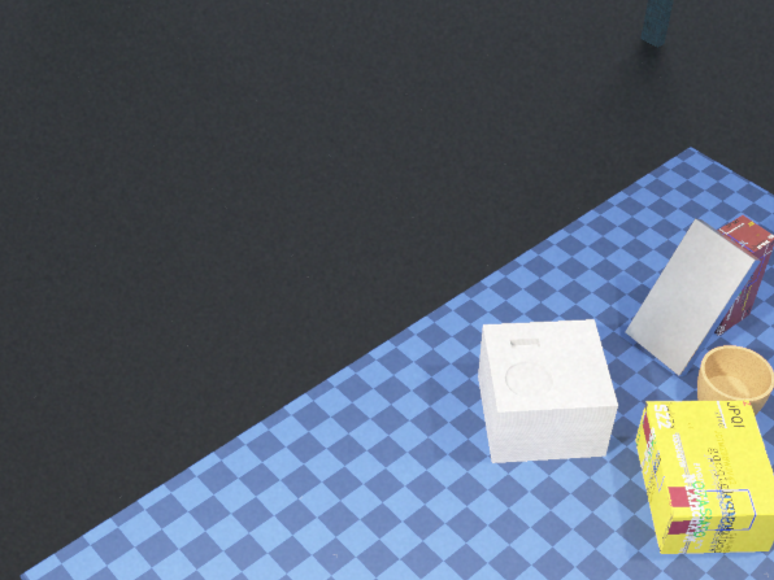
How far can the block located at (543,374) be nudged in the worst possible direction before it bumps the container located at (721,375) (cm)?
9.7
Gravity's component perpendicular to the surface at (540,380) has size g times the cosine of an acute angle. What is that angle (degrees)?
0
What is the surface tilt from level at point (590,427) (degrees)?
90
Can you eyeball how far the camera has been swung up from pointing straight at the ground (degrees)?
45
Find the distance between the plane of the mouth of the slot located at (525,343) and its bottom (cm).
0.9
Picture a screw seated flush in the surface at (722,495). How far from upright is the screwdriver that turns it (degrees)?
0
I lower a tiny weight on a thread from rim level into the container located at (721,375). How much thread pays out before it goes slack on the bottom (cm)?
3.5
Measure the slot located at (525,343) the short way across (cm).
1.1
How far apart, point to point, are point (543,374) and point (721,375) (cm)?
20.3
